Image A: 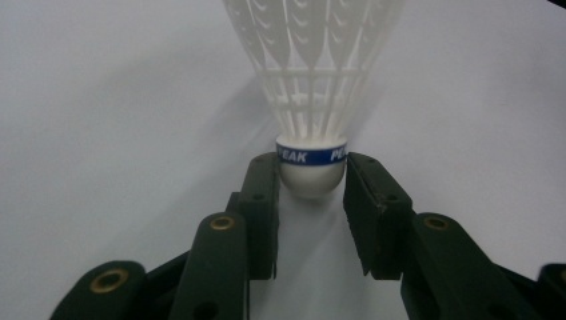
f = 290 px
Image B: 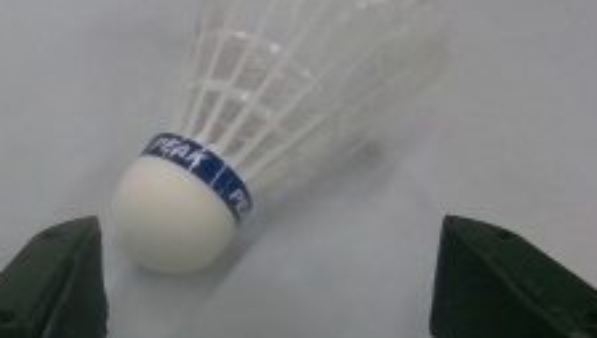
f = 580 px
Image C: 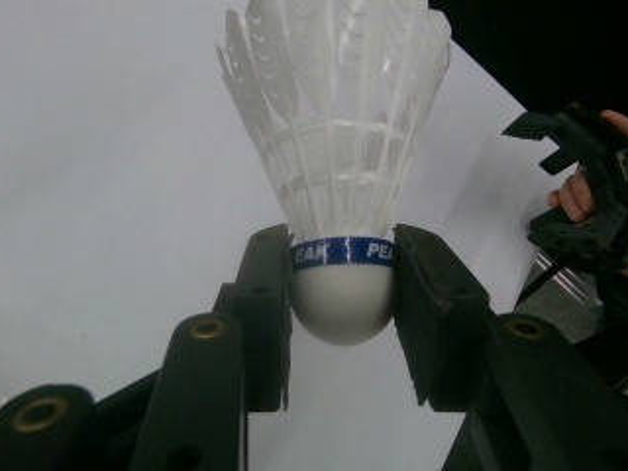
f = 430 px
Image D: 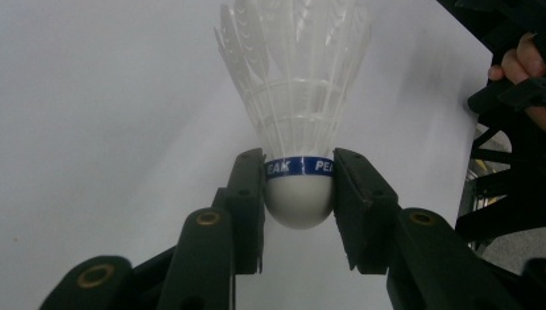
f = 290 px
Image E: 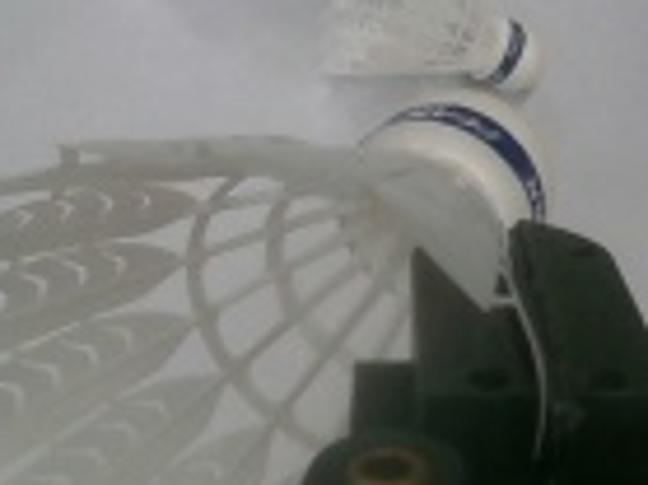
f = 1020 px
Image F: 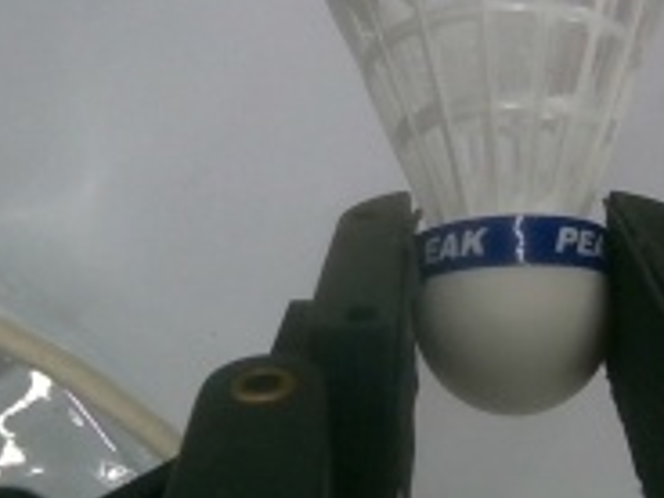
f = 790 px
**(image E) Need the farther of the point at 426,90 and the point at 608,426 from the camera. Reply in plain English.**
Looking at the point at 426,90 and the point at 608,426, the one further back is the point at 426,90.

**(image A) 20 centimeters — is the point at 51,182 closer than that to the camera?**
yes

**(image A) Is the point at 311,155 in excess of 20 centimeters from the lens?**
no

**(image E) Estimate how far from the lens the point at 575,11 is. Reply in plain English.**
The point at 575,11 sits 41.7 centimeters from the camera.

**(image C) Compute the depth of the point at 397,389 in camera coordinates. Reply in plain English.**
The distance between the lens and the point at 397,389 is 32.8 centimeters.

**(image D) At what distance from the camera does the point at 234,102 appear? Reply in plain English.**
Measured from the camera, the point at 234,102 is 21.4 centimeters away.

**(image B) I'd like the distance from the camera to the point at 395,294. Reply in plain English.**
From the lens, the point at 395,294 is about 14.0 centimeters away.

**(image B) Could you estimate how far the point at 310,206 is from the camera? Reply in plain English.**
From the lens, the point at 310,206 is about 14.8 centimeters away.

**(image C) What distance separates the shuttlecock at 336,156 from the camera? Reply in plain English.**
The distance between the camera and the shuttlecock at 336,156 comes out to 9.2 centimeters.

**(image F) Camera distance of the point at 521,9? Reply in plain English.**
From the lens, the point at 521,9 is about 8.7 centimeters away.

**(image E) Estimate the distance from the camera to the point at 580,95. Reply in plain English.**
The range from the camera to the point at 580,95 is 40.3 centimeters.

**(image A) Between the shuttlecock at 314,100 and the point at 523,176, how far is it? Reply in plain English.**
A straight line from the point at 523,176 to the shuttlecock at 314,100 would be 13.7 centimeters long.

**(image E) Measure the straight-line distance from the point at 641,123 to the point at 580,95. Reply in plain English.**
The point at 580,95 lies at a distance from the point at 641,123 of about 2.9 centimeters.

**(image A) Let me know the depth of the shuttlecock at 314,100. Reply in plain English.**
The shuttlecock at 314,100 lies at roughly 9.2 centimeters from the camera.

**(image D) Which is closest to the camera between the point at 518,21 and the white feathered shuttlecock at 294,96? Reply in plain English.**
When the point at 518,21 and the white feathered shuttlecock at 294,96 are compared by distance to the camera, the closer is the white feathered shuttlecock at 294,96.

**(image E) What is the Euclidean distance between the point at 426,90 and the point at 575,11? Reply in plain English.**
Taking depth into account, the point at 426,90 and the point at 575,11 are 8.5 centimeters apart.

